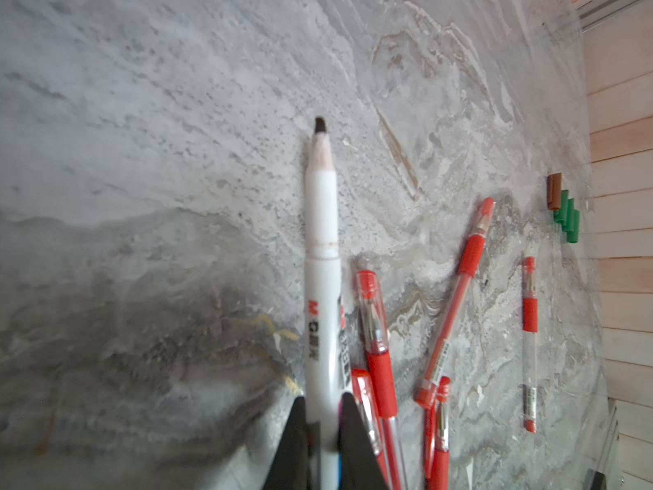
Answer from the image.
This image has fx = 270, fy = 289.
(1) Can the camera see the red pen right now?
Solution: Yep.
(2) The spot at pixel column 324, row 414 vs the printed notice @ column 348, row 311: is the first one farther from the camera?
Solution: I don't see any printed notice in this image.
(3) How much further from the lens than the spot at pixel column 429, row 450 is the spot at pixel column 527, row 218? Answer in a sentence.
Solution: Seen from the camera, the spot at pixel column 527, row 218 lies further off than the spot at pixel column 429, row 450 by about 0.128 m.
